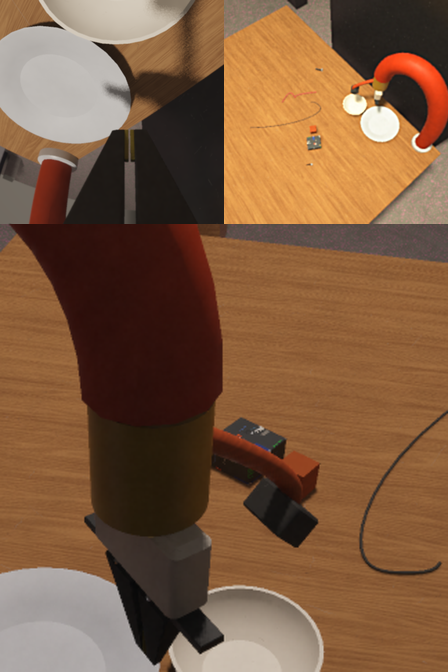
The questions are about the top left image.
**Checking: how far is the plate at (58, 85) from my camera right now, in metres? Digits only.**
0.193

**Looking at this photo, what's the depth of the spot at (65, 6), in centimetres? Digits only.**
10.8

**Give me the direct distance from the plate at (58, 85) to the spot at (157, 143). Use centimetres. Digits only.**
57.1

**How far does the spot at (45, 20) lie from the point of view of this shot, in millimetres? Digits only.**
137

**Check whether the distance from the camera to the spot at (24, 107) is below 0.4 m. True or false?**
true

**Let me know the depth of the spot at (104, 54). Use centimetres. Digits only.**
13.8

